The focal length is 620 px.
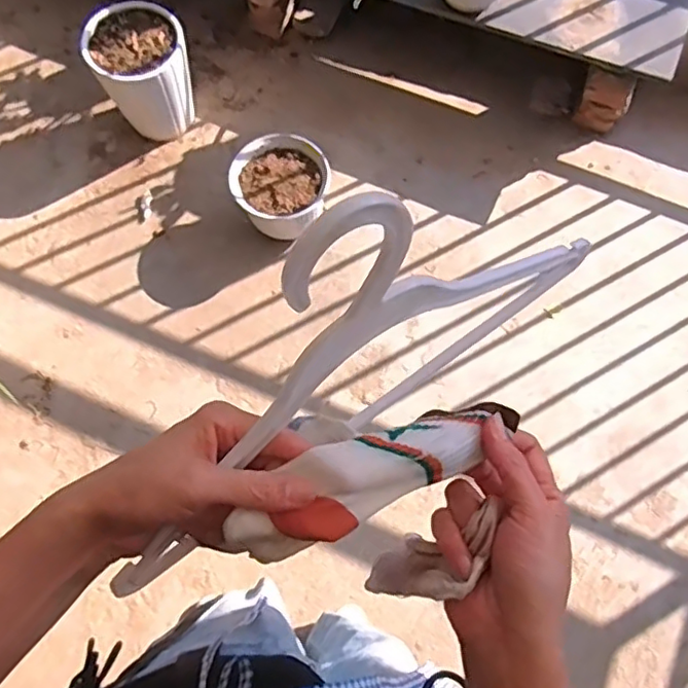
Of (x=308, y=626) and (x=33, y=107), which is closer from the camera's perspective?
(x=308, y=626)

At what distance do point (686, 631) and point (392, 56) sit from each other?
1646 millimetres

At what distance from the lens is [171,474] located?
32.2cm

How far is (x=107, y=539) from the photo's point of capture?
0.34 meters

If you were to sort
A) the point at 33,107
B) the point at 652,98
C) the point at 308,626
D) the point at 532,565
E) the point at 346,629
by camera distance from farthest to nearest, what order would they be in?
the point at 33,107, the point at 652,98, the point at 308,626, the point at 346,629, the point at 532,565

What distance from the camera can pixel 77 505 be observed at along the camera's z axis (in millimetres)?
331

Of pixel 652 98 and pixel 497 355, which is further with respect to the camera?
pixel 652 98

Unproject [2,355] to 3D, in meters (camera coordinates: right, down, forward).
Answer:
(-0.867, 0.033, 1.606)

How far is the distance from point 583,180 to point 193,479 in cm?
163.8

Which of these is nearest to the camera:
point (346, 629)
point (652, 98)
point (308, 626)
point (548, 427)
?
point (346, 629)

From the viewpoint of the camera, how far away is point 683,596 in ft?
4.27

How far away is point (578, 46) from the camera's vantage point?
1.53 meters

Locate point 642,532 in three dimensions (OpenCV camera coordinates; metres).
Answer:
(0.680, 0.430, 1.373)

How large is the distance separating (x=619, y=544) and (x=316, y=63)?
1.52 m

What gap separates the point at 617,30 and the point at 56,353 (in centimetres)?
161.0

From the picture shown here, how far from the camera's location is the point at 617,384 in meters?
1.49

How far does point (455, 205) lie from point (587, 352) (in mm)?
552

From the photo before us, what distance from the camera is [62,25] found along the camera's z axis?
1.97 m

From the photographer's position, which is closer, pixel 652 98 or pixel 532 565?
pixel 532 565

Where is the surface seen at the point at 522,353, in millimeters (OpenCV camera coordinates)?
(447, 26, 1530)

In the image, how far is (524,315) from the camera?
61.67 inches

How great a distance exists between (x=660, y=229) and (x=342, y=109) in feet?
3.04

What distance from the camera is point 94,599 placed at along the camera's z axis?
4.547 feet
